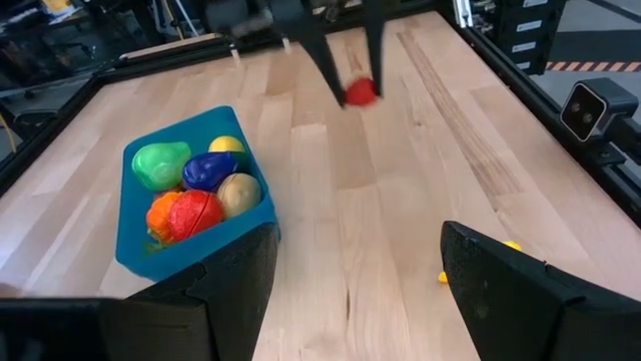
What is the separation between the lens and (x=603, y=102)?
0.270m

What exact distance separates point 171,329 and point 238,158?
0.300m

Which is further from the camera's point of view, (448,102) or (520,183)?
(448,102)

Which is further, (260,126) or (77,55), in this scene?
(77,55)

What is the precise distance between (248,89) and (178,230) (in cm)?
34.1

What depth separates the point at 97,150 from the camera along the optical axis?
49.8 centimetres

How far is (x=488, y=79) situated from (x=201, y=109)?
42.7cm

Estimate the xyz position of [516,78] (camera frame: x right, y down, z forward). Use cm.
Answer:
(24.4, -13.4, 40.7)

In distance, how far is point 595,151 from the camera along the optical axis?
292mm

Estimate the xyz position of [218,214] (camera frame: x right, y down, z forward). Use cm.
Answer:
(-9.0, 2.5, 27.7)

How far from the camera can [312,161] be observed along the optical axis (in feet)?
1.225

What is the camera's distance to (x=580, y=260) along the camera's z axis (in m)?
0.233

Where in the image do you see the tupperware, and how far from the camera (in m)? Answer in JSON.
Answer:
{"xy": [200, 241], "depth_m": 0.243}

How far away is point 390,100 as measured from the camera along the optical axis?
1.416 feet

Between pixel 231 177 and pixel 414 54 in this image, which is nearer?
pixel 231 177

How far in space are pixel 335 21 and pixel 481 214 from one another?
0.512 metres

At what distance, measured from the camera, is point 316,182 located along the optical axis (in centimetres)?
34.8

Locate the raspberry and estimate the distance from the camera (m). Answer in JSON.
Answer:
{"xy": [360, 92], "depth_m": 0.238}

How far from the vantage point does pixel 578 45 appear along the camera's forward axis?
210.2cm
